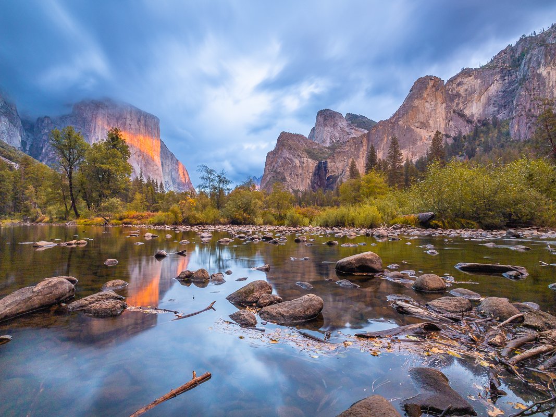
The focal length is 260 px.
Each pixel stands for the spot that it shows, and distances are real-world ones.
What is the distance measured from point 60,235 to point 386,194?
41431mm

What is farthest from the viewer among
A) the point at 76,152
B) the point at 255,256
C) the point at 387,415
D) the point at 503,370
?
the point at 76,152

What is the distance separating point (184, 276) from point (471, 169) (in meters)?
30.4

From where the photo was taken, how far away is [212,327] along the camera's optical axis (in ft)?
13.2

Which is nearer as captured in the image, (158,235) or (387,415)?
(387,415)

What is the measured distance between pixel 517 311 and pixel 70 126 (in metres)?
45.4

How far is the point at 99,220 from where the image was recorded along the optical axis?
3573 cm

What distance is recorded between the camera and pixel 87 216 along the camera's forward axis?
36.6 metres

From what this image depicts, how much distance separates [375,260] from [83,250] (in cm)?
1277

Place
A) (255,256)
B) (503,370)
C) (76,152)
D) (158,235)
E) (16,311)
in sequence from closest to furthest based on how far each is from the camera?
(503,370)
(16,311)
(255,256)
(158,235)
(76,152)

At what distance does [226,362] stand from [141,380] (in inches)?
35.0

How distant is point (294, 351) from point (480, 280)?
6323 millimetres

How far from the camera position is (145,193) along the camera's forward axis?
78484 millimetres

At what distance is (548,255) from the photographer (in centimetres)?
1054

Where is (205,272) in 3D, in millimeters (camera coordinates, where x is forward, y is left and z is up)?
(7270, 2065, -1817)

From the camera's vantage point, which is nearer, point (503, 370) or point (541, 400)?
point (541, 400)

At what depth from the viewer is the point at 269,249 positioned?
531 inches

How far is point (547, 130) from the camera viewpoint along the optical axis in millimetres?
34364

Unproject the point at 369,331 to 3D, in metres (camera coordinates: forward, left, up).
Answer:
(3.85, -1.35, -1.82)

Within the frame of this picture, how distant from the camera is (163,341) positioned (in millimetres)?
3448

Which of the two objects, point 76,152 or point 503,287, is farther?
point 76,152

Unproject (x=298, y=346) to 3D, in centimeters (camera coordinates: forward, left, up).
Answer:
(342, -26, -182)

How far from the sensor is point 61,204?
3857 cm
